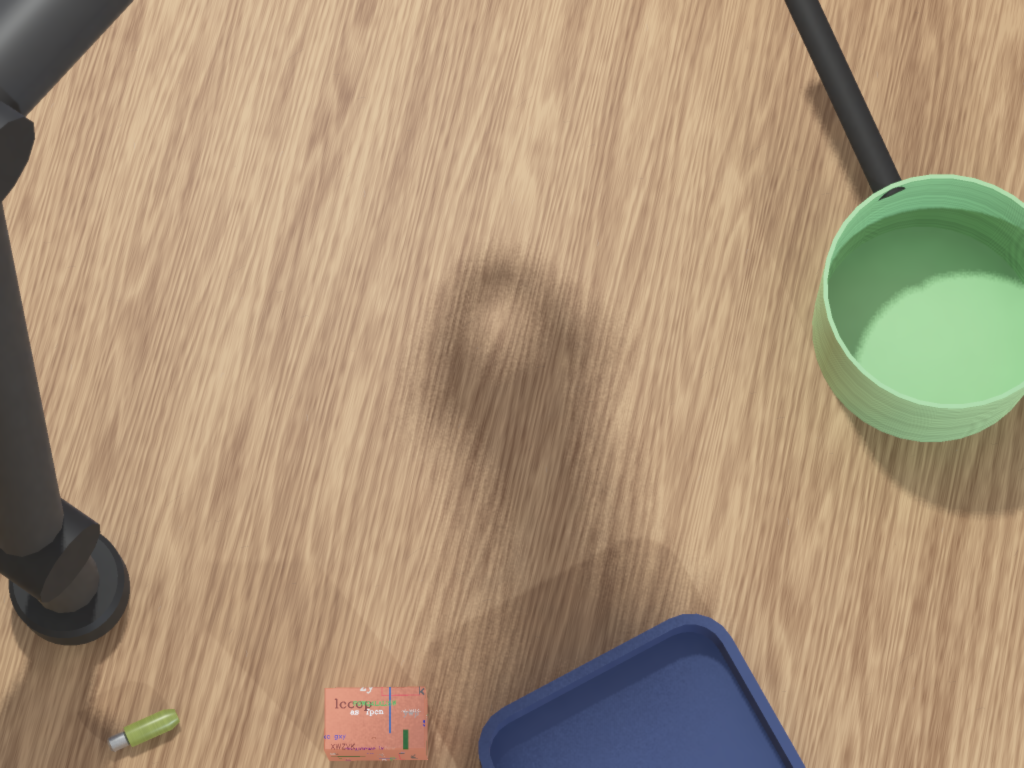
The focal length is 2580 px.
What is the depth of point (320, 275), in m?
1.88
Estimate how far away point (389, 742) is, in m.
1.73
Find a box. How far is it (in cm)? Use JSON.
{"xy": [376, 723], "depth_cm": 173.5}
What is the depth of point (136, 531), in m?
1.82
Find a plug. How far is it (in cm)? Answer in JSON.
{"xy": [144, 729], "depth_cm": 177.0}
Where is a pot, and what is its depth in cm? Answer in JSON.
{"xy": [916, 282], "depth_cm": 187.2}
